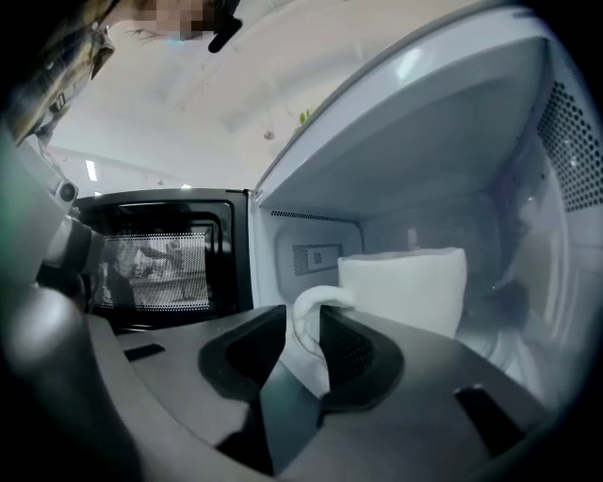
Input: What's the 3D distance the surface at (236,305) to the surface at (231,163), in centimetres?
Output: Roughly 318.7 cm.
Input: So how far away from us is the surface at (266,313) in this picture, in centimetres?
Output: That's 8.3 cm.
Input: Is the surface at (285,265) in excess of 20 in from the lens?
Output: Nope
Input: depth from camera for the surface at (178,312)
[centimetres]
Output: I'd estimate 15.0 cm.
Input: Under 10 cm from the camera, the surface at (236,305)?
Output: Nope
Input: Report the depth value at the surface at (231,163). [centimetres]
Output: 255.0 cm or so.
